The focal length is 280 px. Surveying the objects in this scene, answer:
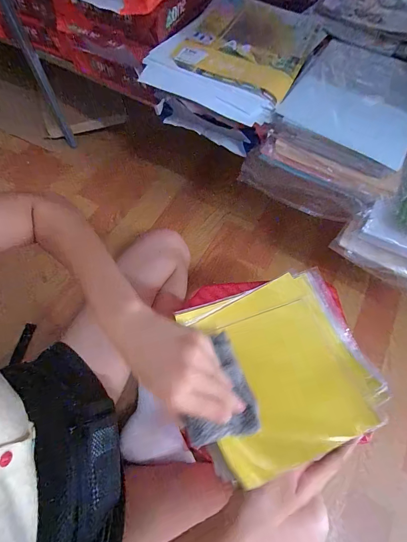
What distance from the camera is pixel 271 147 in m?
0.47

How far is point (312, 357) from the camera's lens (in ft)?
1.22

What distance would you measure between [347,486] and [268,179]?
1.993ft

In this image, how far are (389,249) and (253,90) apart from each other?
1.148ft

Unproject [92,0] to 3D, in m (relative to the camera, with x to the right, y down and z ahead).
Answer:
(-0.183, -0.446, 0.453)

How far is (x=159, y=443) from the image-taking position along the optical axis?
0.50m

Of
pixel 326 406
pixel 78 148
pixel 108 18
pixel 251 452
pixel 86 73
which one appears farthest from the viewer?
pixel 78 148

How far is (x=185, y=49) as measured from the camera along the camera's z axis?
471 millimetres

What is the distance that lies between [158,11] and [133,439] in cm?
72.1

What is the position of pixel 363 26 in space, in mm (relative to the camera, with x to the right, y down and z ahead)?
(327, -500, 564)

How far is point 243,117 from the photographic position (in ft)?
1.41

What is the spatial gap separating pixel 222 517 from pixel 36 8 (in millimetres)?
834

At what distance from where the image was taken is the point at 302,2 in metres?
0.58

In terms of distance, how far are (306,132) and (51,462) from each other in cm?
58.1

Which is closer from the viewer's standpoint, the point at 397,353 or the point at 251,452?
the point at 251,452

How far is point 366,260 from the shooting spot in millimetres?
517

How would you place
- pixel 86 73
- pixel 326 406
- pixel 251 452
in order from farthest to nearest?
1. pixel 86 73
2. pixel 326 406
3. pixel 251 452

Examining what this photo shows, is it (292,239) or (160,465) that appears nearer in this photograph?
(160,465)

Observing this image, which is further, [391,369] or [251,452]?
[391,369]

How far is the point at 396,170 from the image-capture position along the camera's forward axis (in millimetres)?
416

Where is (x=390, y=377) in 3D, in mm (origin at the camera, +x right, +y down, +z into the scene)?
(427, 244, 635)

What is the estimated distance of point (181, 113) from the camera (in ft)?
1.70

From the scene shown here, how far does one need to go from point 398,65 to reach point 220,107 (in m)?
0.41
